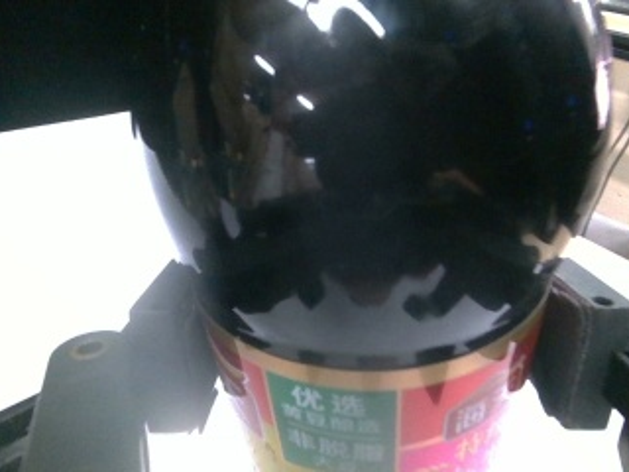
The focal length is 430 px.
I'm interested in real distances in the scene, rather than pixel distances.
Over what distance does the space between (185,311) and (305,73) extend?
0.167ft

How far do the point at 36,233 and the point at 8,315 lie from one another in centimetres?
6.9

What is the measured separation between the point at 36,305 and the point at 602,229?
144.4 cm

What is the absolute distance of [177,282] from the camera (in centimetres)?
8.5

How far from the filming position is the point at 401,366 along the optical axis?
0.206ft

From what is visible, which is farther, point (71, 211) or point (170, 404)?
point (71, 211)

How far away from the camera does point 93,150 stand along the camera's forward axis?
1.166 feet

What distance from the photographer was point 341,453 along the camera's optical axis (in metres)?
0.073

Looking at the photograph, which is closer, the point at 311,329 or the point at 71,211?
the point at 311,329

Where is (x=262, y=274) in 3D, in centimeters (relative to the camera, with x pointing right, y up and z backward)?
(-0.7, -0.5, -5.7)

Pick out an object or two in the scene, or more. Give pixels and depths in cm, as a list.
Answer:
- printed paper-like label (366, 413): 6.7 cm
- bottle (366, 168): 4.9 cm

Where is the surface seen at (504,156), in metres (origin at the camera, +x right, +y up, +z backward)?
(0.022, 0.009, -0.050)

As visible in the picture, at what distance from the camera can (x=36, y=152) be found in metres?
0.341

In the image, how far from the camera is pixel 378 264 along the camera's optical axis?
2.08 inches

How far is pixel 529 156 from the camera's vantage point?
5.0 centimetres

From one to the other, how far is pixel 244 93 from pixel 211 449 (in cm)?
16.3

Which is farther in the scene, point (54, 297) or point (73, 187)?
point (73, 187)

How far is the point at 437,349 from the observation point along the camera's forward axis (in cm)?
6.2
